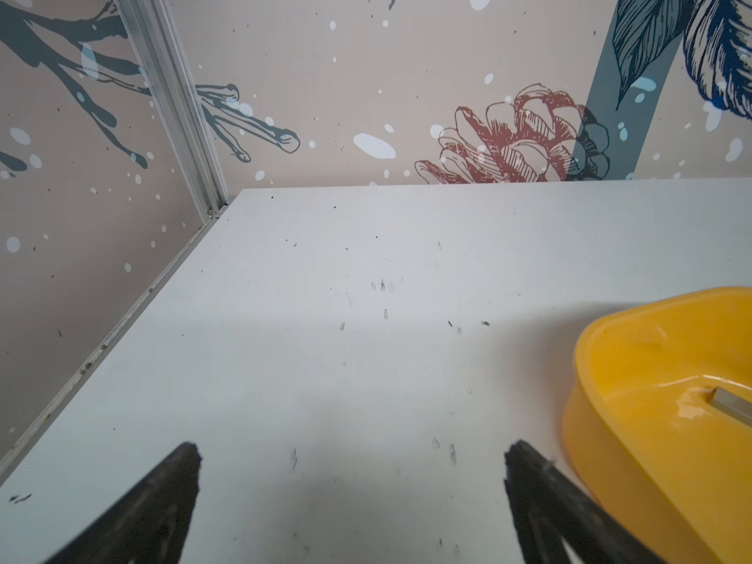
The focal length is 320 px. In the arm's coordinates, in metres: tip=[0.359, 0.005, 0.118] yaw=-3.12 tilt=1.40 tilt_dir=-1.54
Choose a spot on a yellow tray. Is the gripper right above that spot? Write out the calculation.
Yellow tray: pixel (608, 439)
Going straight down, the gripper lands: below the picture
Error right in the picture ≈ 0.111 m
Error up in the picture ≈ 0.025 m
Picture right, in the arm's axes = (cos(yaw), sin(yaw)) = (cos(-3.12), sin(-3.12)) = (-1.000, -0.022)
Picture up, in the arm's axes = (-sin(yaw), cos(yaw)) = (0.022, -1.000)
Move = error right × picture right + error up × picture up = 0.111 × (-1.000, -0.022) + 0.025 × (0.022, -1.000) = (-0.110, -0.027) m
Goal = tip + move = (0.359, 0.005) + (-0.110, -0.027) = (0.249, -0.022) m
Distance to move = √((-0.110)² + (-0.027)²) = 0.113 m
Lined up (within 0.02 m)? 0.113 ≥ 0.02, so no
